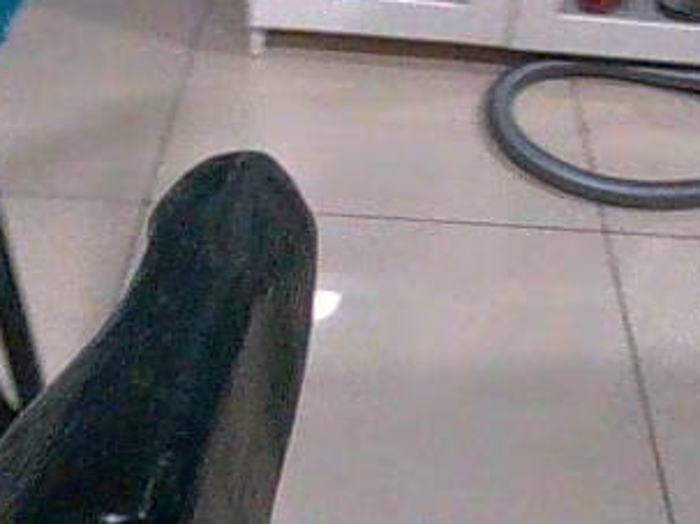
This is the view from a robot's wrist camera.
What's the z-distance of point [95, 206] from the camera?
40.9 inches

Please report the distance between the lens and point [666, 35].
46.2 inches

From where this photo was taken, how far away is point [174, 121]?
44.9 inches

